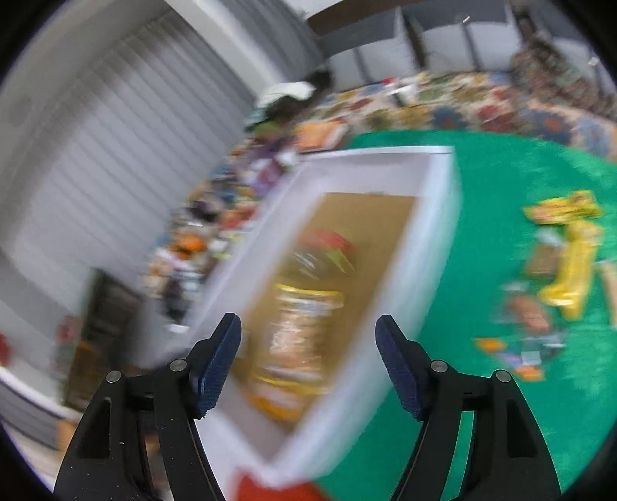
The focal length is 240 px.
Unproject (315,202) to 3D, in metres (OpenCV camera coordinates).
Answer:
(0.015, -0.108, 0.537)

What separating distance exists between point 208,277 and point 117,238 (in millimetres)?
2304

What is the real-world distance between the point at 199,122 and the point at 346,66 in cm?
204.4

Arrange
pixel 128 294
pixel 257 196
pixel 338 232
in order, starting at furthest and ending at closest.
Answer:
pixel 128 294
pixel 257 196
pixel 338 232

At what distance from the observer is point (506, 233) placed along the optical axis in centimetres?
26.3

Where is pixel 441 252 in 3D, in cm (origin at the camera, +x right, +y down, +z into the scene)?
(19.5, 0.1, 31.2)

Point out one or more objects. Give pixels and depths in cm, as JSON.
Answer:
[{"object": "green cloth", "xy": [483, 193], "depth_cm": 31.9}]

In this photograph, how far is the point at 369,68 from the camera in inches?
39.35

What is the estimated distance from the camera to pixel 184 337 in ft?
1.235

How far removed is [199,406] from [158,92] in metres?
3.113

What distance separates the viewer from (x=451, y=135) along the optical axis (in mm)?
434

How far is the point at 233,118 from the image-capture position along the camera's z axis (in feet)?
8.507

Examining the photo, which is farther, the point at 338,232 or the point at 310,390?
the point at 338,232

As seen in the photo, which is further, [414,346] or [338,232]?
[338,232]

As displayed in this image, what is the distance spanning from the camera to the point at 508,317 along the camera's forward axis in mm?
206

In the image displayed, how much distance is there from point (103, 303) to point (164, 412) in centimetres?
313.7

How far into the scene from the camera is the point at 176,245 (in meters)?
0.951

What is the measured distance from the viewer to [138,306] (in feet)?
7.706
